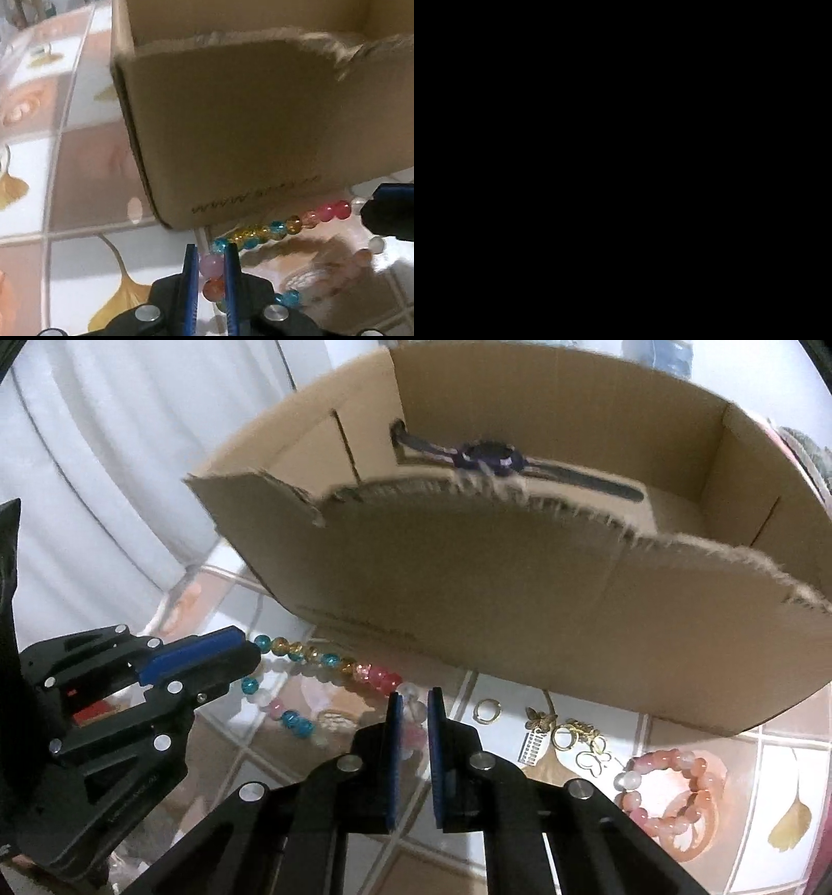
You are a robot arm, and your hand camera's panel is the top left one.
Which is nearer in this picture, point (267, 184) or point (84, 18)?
point (267, 184)

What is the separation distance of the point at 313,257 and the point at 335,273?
0.65 inches

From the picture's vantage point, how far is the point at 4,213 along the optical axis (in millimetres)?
188

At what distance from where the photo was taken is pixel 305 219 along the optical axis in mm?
170

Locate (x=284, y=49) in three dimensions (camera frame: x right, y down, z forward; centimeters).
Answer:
(2.7, -4.1, 10.1)

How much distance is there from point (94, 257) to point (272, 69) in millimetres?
139

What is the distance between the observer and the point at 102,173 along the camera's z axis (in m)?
0.210

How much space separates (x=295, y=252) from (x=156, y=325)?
115 mm

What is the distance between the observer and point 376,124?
0.496 ft

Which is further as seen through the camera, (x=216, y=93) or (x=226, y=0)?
(x=226, y=0)

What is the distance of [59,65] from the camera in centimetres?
31.4

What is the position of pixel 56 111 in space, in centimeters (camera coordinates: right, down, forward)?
(-13.7, -5.2, 25.8)

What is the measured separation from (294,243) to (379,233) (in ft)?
0.167

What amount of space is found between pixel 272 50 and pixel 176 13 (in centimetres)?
23.6

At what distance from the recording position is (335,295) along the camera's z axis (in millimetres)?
149

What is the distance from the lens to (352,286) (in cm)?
15.2

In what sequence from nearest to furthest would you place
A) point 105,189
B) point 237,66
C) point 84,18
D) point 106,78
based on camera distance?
point 237,66 → point 105,189 → point 106,78 → point 84,18

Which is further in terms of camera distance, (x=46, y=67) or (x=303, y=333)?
(x=46, y=67)

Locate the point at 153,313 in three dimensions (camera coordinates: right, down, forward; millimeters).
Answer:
(-15, 39, 76)

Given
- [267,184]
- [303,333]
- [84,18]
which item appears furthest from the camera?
[84,18]

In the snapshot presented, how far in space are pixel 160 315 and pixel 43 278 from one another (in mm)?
121

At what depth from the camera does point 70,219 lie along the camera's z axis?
0.186 m

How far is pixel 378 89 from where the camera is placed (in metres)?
0.130
